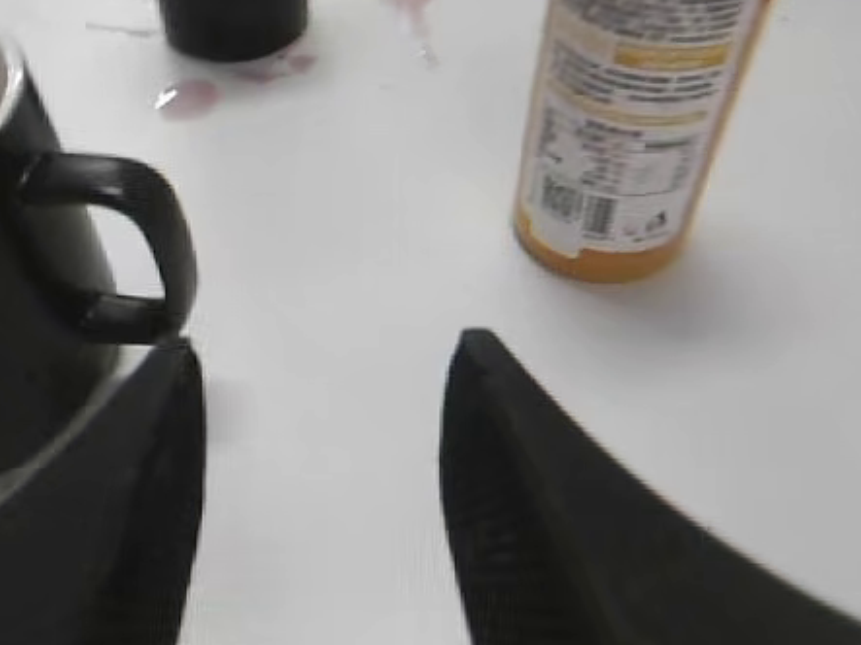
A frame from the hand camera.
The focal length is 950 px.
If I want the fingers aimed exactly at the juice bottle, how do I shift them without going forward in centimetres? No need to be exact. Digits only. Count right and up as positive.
8, 3

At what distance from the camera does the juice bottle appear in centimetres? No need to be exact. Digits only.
21

